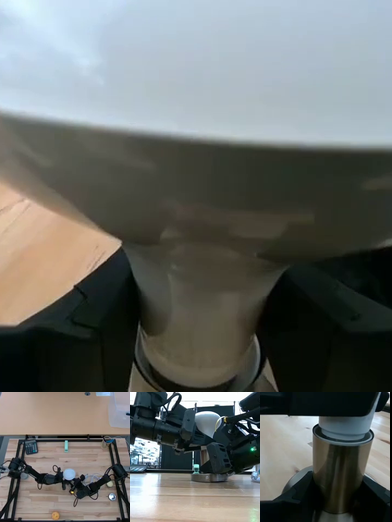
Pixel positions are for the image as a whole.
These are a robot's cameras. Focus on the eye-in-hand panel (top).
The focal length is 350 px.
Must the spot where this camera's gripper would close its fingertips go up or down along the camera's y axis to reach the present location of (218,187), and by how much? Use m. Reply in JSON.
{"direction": "up", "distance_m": 0.021}

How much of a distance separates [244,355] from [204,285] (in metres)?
0.037

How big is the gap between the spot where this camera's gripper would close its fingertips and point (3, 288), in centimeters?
16.2

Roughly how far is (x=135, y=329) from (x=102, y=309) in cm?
3.0

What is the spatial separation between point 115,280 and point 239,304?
27mm

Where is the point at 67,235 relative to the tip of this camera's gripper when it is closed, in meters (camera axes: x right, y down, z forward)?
(-0.102, 0.011, 0.161)

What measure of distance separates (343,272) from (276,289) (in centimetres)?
8.5

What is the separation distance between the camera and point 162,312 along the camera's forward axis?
3.12 inches

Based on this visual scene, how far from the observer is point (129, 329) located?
0.079 metres

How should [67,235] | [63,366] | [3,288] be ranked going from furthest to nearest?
[67,235] > [3,288] > [63,366]

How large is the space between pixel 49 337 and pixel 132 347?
0.052m

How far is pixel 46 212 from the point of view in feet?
0.959

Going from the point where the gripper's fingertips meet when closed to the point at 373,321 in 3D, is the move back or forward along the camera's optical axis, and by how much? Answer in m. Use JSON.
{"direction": "back", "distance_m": 0.047}

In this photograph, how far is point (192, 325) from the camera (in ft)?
0.260

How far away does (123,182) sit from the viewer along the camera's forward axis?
0.154 feet

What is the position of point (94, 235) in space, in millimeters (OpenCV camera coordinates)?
(-82, 32, 277)

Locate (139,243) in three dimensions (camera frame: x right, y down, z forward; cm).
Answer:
(-1.0, 0.8, 6.0)

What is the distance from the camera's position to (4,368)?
0.108 ft

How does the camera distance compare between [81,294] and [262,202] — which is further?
[81,294]

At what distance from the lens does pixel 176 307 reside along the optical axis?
0.076m

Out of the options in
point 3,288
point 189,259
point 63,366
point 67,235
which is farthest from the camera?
point 67,235

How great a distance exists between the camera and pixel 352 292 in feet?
0.240

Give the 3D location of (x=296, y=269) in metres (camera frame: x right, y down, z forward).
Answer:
(0.023, 0.017, 0.086)

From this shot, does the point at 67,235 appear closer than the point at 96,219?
No

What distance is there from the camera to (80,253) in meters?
0.255

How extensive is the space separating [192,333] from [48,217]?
0.788 ft

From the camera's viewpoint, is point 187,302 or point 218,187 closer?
point 218,187
